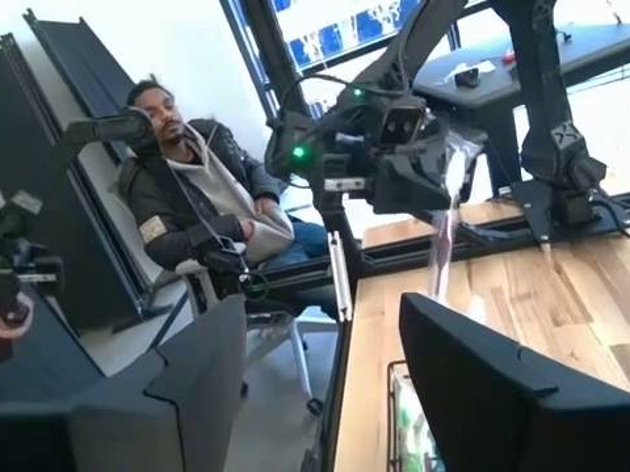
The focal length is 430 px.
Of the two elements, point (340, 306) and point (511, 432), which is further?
point (340, 306)

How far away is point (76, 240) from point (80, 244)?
33 millimetres

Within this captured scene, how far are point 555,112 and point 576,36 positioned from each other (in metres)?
0.664

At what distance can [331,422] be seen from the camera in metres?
0.539

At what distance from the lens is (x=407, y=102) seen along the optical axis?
42.9 cm

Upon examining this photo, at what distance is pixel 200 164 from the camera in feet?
4.979

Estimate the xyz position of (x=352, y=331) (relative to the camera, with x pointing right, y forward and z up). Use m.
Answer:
(0.057, 0.672, -0.149)

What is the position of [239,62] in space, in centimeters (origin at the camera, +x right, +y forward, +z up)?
(-59.1, 325.5, 135.2)

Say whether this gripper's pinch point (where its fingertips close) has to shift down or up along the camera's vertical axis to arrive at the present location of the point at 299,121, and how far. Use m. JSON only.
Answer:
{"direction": "up", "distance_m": 0.147}

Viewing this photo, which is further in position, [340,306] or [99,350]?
[99,350]

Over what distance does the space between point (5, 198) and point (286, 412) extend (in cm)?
216.1

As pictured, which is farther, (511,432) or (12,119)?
(12,119)

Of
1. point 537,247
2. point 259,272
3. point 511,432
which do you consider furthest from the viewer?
point 259,272

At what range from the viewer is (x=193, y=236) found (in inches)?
30.90

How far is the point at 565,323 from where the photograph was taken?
0.548 m

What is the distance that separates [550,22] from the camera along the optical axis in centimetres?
54.9

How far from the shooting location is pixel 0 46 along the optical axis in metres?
2.190

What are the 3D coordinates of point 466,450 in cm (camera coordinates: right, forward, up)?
(2.7, 7.7, -3.8)

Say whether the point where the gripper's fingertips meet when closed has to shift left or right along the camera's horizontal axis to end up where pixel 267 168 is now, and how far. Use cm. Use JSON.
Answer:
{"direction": "left", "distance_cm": 6.0}

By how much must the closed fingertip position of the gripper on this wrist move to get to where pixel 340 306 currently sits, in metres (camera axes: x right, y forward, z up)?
(0.037, 0.598, -0.098)

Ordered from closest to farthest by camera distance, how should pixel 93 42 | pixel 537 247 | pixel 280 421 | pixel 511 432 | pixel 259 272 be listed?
pixel 511 432, pixel 537 247, pixel 259 272, pixel 280 421, pixel 93 42

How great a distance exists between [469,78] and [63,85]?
7.345 ft

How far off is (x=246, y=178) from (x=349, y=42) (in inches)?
88.48

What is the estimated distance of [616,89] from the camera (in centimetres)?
284.8

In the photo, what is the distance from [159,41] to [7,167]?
1344 millimetres

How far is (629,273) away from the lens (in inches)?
22.97

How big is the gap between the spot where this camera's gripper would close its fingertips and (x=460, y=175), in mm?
345
